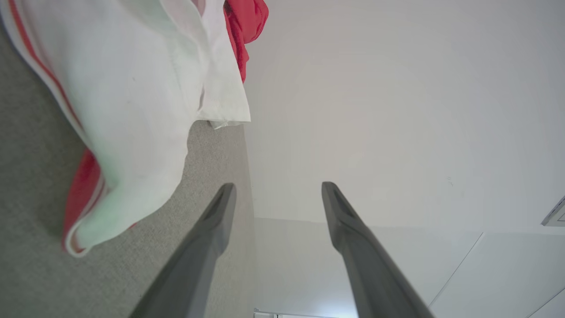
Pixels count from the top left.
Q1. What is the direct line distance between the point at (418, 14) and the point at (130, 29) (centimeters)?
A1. My estimate is 54.8 centimeters.

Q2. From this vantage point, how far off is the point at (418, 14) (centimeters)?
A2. I'd say 44.2 centimeters.

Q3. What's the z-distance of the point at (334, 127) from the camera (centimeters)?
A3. The point at (334, 127) sits about 62.2 centimeters away.

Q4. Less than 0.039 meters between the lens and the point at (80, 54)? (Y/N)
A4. N

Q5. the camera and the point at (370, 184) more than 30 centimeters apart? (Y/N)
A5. Y

